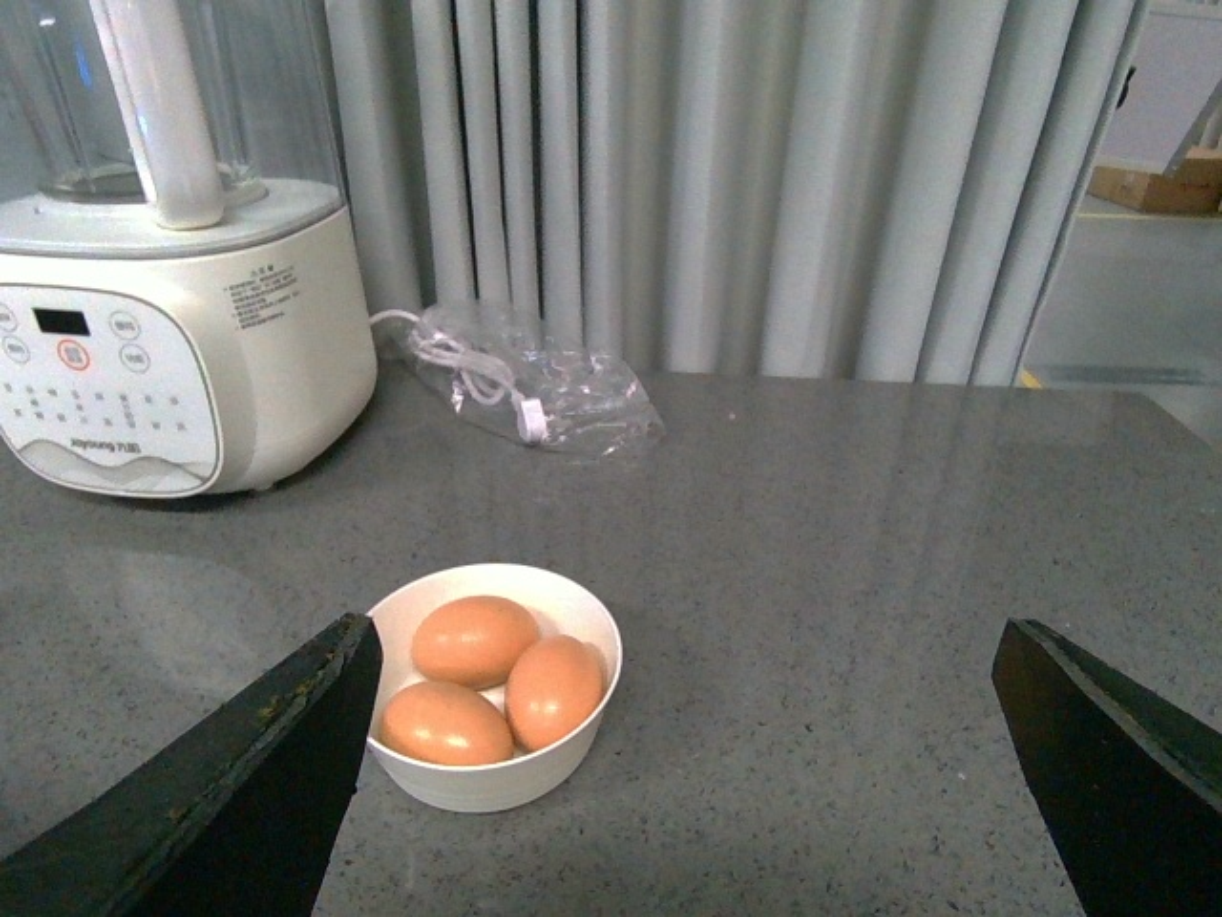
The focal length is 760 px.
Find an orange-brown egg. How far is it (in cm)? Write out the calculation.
Pixel: (468, 644)
Edges: (418, 626), (522, 651)
Apparent size = √((522 - 418)² + (651 - 626)²) = 107 px
Actual size ≈ 5.0 cm
Depth = focal length × actual size / apparent size = 760 × 5.0 / 107 = 35.5 cm
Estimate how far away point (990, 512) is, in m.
0.513
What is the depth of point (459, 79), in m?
0.624
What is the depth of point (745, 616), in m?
0.416
